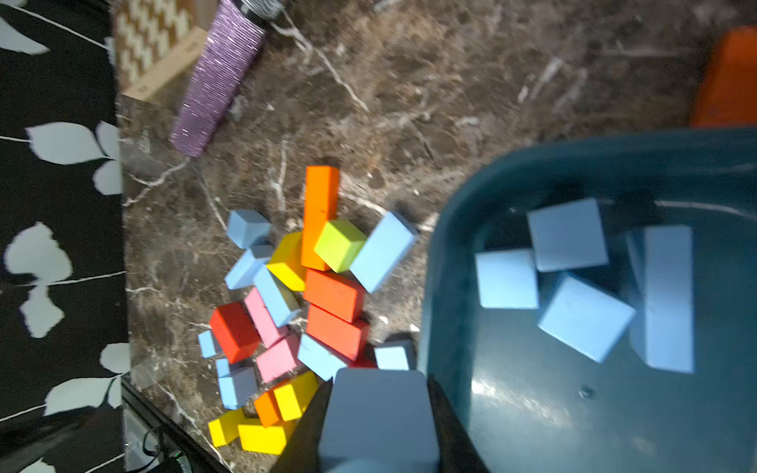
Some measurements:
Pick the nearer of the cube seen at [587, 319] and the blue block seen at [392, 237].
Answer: The cube.
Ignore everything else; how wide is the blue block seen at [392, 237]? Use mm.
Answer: 31 mm.
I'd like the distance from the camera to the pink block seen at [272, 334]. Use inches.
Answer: 11.3 in.
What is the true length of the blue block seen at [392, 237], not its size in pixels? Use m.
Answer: 0.062 m.
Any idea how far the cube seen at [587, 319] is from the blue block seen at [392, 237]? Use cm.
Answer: 12.5 cm.
